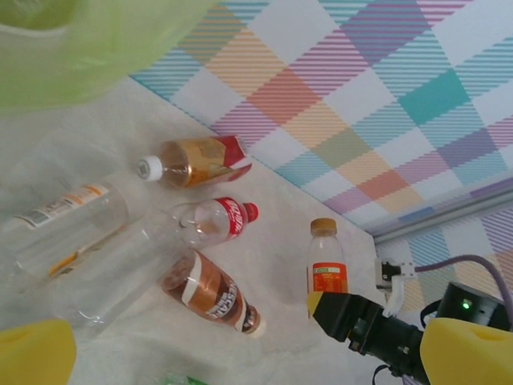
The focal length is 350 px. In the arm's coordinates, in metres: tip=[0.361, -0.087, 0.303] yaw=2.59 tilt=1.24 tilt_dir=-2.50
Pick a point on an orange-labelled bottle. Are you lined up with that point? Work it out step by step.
Orange-labelled bottle: pixel (325, 271)
Where the gripper would land if lowered straight down: left of the image
Error right in the image ≈ 0.335 m
Error up in the image ≈ 0.182 m
Image right, in the arm's axes = (cos(yaw), sin(yaw)) = (cos(2.59), sin(2.59)) = (-0.852, 0.524)
Image up, in the arm's axes = (-sin(yaw), cos(yaw)) = (-0.524, -0.852)
Move = error right × image right + error up × image up = 0.335 × (-0.852, 0.524) + 0.182 × (-0.524, -0.852) = (-0.381, 0.020) m
Target = tip + move = (0.361, -0.087) + (-0.381, 0.020) = (-0.020, -0.067) m
Length of the move = √((-0.381)² + 0.020²) = 0.382 m
Lined up (within 0.02 m)? 0.382 ≥ 0.02, so no
